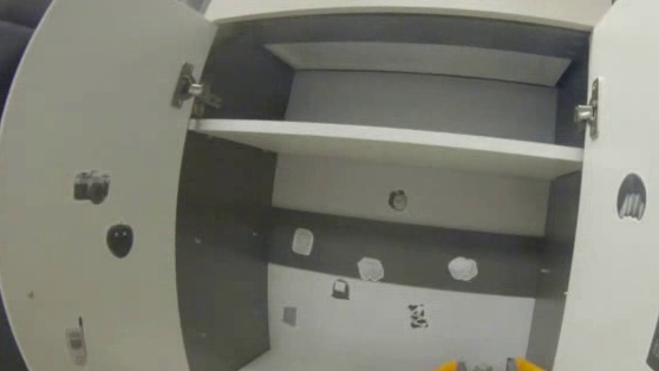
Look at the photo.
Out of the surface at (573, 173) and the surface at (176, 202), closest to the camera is the surface at (573, 173).
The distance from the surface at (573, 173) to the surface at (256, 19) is 0.46 meters.
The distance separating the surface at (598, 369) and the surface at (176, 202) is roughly 0.49 meters.
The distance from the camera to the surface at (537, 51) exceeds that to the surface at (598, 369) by 0.20 meters.
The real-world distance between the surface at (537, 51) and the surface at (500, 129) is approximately 0.22 meters.
